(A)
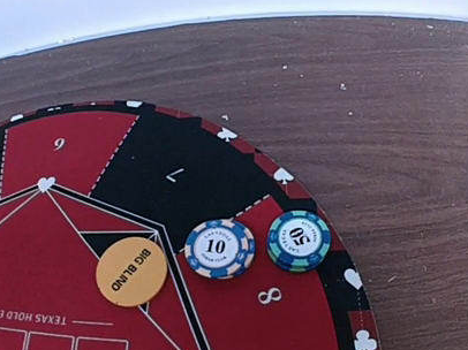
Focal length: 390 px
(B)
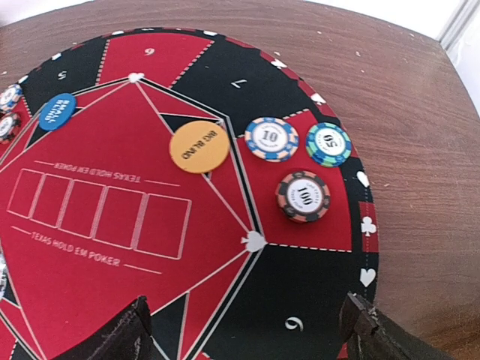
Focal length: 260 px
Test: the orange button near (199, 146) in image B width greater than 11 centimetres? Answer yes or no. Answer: No.
